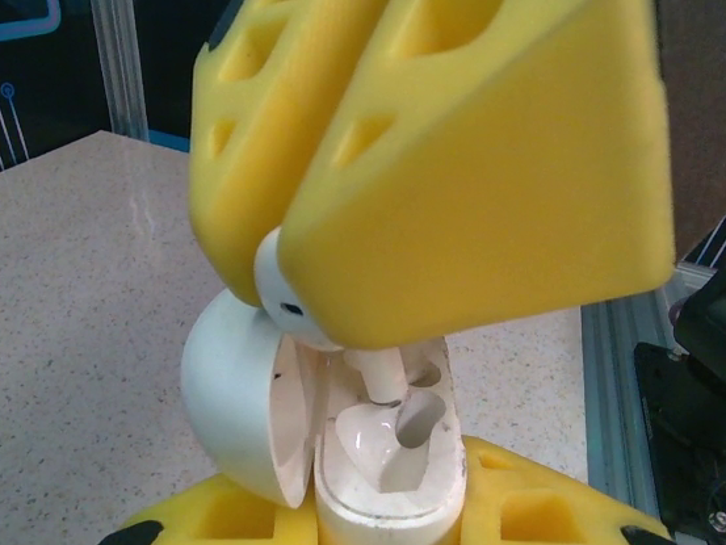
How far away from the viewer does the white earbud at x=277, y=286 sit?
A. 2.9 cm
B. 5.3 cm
B. 5.3 cm
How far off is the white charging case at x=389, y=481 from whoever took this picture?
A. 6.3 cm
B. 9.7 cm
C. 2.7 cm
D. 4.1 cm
A. 6.3 cm
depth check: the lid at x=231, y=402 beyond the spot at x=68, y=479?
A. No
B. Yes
A. No
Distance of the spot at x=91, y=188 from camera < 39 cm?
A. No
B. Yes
A. No
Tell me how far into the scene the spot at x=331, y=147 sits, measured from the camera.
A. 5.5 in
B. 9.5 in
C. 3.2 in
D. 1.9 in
D. 1.9 in
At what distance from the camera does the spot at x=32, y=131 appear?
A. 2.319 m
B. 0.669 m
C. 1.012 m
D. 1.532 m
B. 0.669 m
